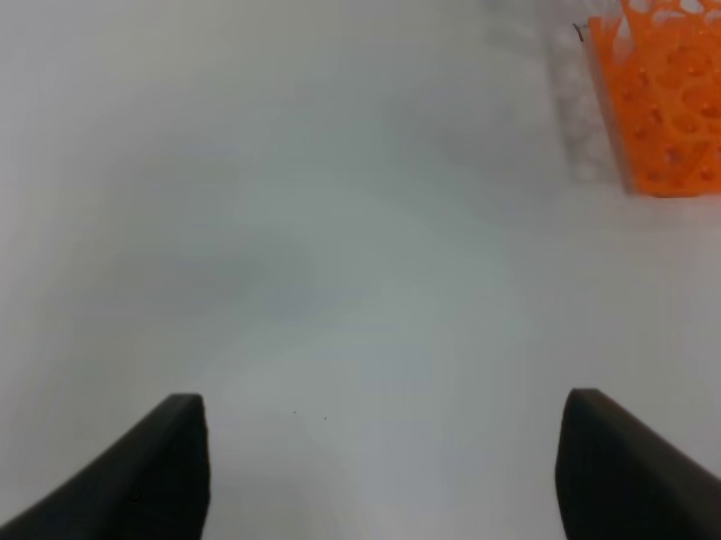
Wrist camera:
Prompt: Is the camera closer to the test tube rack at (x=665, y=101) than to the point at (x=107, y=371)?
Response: no

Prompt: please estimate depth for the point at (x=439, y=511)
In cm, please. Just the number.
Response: 35.0

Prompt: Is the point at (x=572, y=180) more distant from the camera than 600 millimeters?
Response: no

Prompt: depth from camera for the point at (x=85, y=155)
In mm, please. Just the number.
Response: 472

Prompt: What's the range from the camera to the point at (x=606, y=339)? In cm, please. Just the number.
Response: 40.3

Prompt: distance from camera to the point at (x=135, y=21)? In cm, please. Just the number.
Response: 54.4

